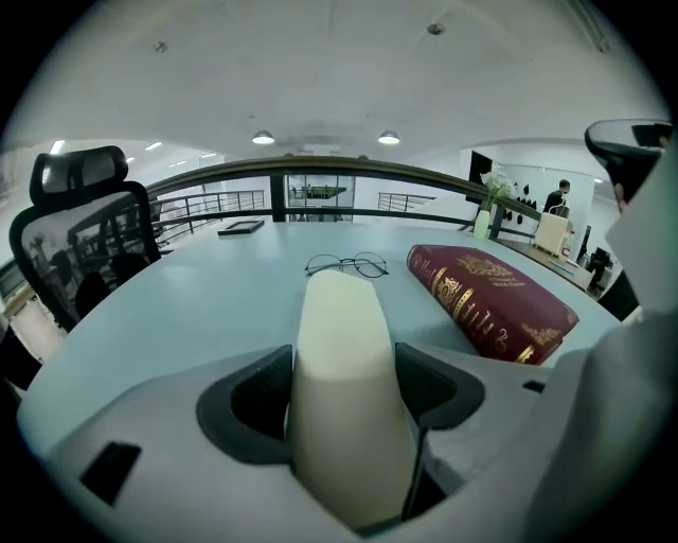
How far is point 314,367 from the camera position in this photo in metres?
0.079

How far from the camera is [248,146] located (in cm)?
363.1

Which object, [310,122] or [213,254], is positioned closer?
[213,254]

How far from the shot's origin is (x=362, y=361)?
0.278 feet

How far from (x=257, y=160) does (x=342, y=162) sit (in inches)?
14.31

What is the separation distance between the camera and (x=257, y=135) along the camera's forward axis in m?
2.634

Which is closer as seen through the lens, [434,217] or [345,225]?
[345,225]

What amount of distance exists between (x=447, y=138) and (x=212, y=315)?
180.41 inches

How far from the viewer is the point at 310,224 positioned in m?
0.560

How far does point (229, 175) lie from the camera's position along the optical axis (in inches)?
22.09

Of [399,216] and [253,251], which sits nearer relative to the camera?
[253,251]

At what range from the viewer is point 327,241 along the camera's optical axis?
38.8cm

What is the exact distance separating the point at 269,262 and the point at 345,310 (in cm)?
20.9

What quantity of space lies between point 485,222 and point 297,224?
759 millimetres

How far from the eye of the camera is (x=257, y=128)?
134.00 inches

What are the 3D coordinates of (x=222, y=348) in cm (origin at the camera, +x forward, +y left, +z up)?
(11.1, 10.3, -7.0)

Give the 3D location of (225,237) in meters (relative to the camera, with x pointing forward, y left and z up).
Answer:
(0.407, 0.346, 0.091)
